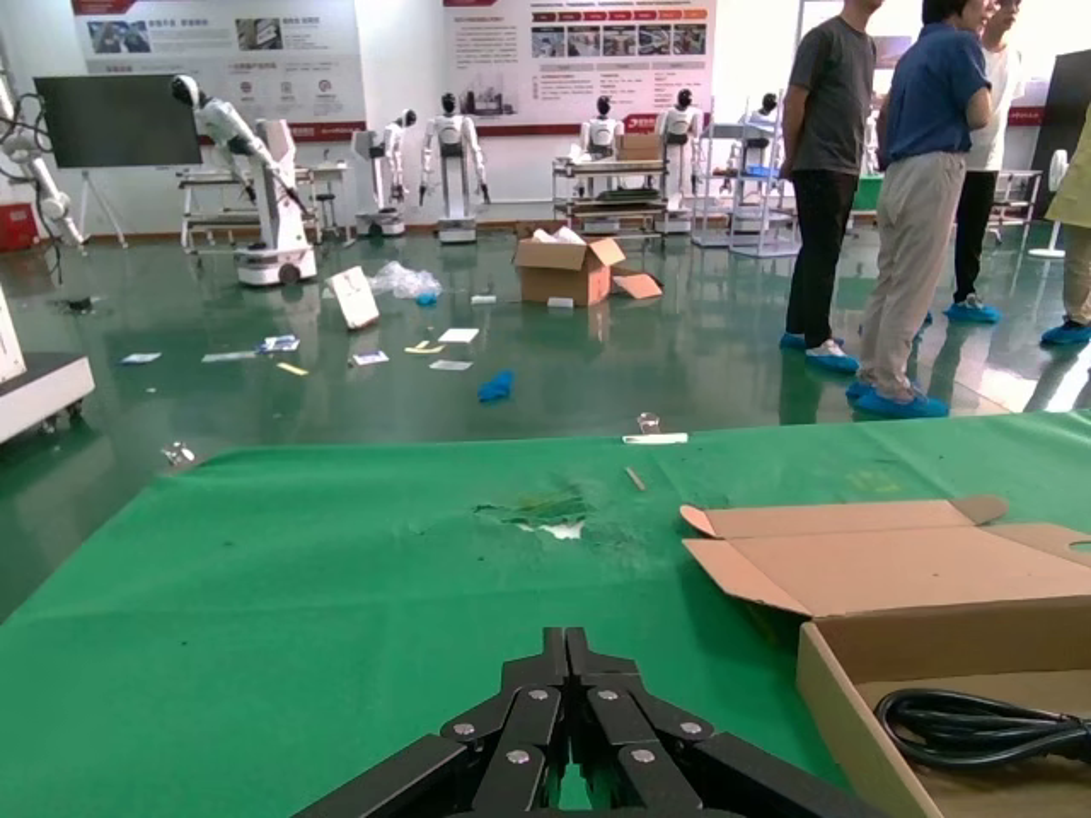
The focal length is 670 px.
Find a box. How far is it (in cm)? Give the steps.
Position in the image: (554, 271)
Endpoints: (521, 274), (609, 272)
Apparent size = √((609 - 521)² + (274 - 272)²) = 88 px
True size ≈ 52.8 cm
Distance from the camera = focal length · true size / apparent size = 670 · 52.8 / 88 = 402.0 cm
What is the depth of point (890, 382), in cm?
241.7
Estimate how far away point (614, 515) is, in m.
0.65
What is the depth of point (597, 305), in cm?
403.1
